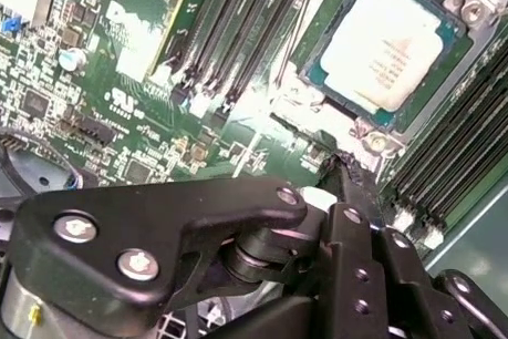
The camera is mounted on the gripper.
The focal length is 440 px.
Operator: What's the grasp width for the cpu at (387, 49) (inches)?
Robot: 1.7 in.
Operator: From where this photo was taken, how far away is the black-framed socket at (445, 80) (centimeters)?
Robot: 20.4 cm.
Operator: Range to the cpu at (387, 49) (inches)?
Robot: 7.6 in.
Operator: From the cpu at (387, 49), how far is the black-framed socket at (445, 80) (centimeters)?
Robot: 3.3 cm.
